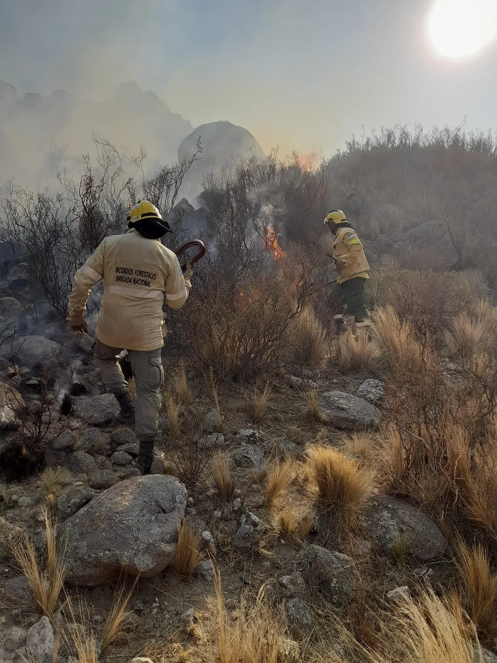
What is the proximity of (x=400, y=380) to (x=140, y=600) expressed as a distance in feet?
7.84

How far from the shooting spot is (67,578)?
1.87 metres

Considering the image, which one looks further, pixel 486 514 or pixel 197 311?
pixel 197 311

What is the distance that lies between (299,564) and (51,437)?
229cm

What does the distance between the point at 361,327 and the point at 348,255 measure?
131 centimetres

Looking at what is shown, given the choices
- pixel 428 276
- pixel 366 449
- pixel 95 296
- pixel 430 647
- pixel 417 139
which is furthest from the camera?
pixel 417 139

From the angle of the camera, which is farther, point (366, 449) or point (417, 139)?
point (417, 139)

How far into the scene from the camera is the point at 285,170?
12.6 metres

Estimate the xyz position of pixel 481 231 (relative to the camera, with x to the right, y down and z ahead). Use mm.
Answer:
(6669, -2850, 11001)

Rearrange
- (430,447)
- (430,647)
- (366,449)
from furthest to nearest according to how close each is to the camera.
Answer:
(366,449) → (430,447) → (430,647)

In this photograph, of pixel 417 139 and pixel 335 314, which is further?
pixel 417 139

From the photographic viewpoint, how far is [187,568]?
202cm

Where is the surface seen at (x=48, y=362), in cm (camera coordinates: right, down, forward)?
(-229, 35, 443)

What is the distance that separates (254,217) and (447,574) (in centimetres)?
893

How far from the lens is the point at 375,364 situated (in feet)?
16.7

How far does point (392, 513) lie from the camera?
7.86ft

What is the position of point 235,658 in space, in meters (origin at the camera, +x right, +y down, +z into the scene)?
(-0.05, 1.17, 1.39)

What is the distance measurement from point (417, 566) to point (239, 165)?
14.0 meters

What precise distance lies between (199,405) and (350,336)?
2.54 metres

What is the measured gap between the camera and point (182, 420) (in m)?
3.68

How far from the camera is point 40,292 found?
6.41 m

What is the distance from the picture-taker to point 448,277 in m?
8.15

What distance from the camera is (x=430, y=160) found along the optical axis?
15.5 metres
